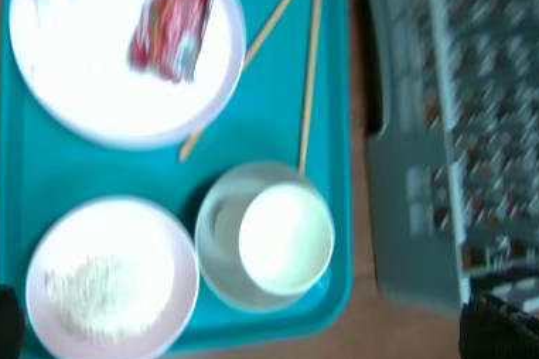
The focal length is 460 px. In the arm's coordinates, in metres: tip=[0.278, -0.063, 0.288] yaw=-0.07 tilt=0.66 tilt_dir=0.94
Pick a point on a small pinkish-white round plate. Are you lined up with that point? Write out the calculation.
Small pinkish-white round plate: pixel (115, 222)
Going straight down, the gripper lands at: (101, 221)
Offset right in the picture ≈ 0.011 m
Offset up in the picture ≈ -0.001 m
Picture right, in the arm's axes = (cos(yaw), sin(yaw)) = (cos(-0.07), sin(-0.07)) = (0.998, -0.070)
Picture up, in the arm's axes = (-sin(yaw), cos(yaw)) = (0.070, 0.998)
Move = offset right * picture right + offset up * picture up = 0.011 * (0.998, -0.070) + (-0.001) * (0.070, 0.998) = (0.011, -0.002) m
New position = tip + move = (0.278, -0.063) + (0.011, -0.002) = (0.289, -0.065) m
Distance to move = sqrt(0.011^2 + (-0.002)^2) = 0.011 m
Lined up (within 0.02 m)? 0.011 < 0.02, so yes
